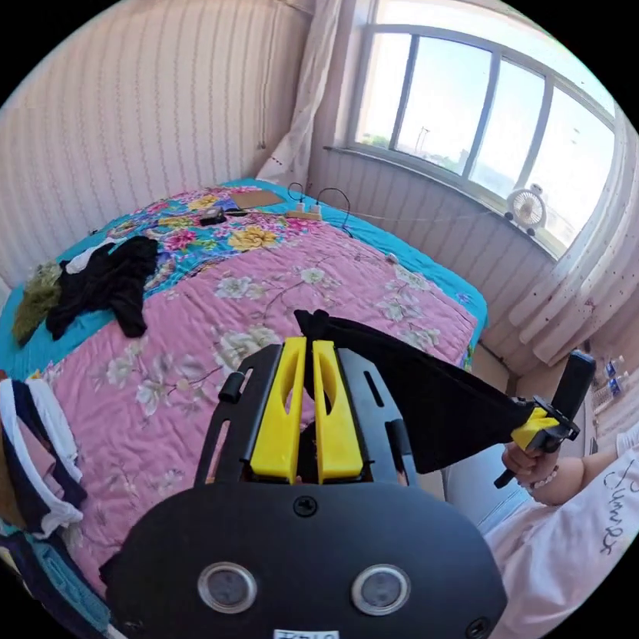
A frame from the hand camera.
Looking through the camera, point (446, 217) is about 1.5 metres away.
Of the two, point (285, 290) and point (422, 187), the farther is point (422, 187).
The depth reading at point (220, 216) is 1.1 metres.
